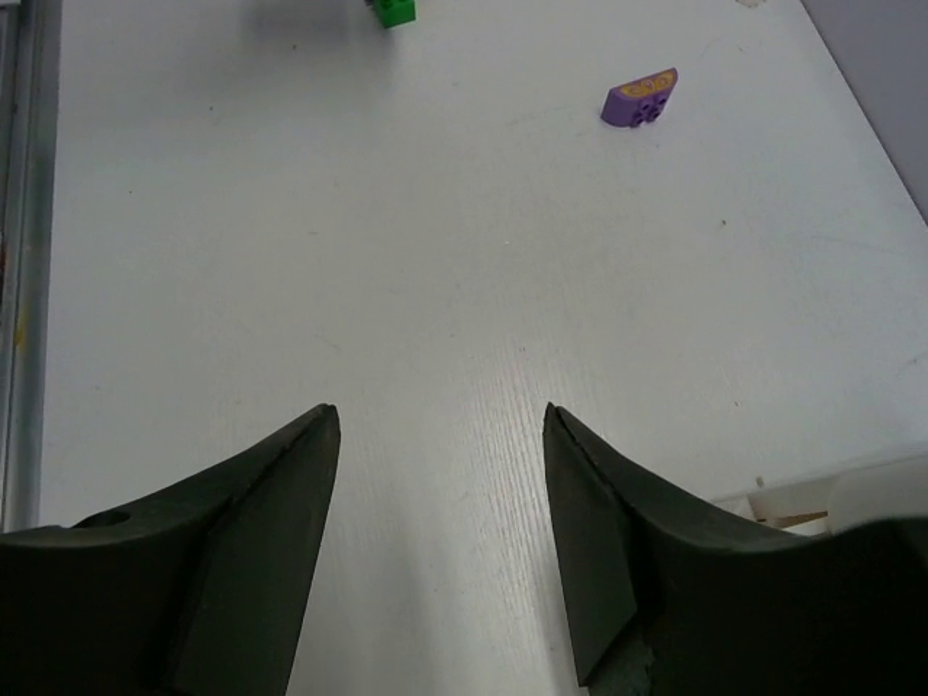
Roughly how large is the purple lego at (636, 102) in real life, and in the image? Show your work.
Real span ≈ 5.7 cm
Edges: (601, 114), (670, 92)
Span in pixels = √((670 − 601)² + (114 − 92)²) = 72 px
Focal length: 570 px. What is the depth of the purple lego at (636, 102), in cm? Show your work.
Depth = focal length × real span / span in pixels = 570 × 5.7 / 72 = 45.1 cm
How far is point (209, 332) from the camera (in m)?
0.42
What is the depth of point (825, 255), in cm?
45.1
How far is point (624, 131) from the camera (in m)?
0.49
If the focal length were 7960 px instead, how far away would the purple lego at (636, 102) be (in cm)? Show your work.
Depth = focal length × real span / span in pixels = 7960 × 5.7 / 72 = 630.2 cm
